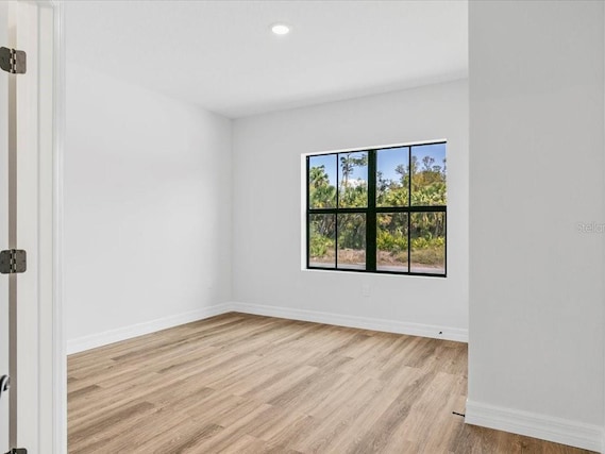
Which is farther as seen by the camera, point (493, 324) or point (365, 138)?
point (365, 138)

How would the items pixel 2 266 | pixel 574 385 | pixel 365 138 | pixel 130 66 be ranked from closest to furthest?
pixel 2 266 < pixel 574 385 < pixel 130 66 < pixel 365 138

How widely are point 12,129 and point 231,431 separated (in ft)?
5.93

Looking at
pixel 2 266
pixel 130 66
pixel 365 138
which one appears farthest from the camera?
pixel 365 138

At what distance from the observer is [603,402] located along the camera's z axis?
82.6 inches

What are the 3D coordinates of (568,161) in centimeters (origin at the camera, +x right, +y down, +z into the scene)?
(138, -34, 219)

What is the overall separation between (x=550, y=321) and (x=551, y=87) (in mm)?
1239

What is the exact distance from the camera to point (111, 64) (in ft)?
11.9

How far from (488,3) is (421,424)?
2.42 meters

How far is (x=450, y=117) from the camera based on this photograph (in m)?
4.14

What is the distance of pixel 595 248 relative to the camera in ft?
6.98

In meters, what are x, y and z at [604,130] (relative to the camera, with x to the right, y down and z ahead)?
(1.50, -0.48, 2.09)

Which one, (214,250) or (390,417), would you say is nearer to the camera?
(390,417)

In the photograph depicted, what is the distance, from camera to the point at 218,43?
10.6 feet

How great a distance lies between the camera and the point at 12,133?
158 centimetres

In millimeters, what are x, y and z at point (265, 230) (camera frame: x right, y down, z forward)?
(-482, 41, 5256)

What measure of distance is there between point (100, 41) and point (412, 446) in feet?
11.6

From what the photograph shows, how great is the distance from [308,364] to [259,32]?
2.64 m

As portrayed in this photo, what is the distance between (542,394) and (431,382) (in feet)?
2.89

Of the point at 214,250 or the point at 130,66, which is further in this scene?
the point at 214,250

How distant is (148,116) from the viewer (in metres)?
4.30

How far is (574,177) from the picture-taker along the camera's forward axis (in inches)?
85.5

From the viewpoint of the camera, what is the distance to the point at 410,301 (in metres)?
4.33
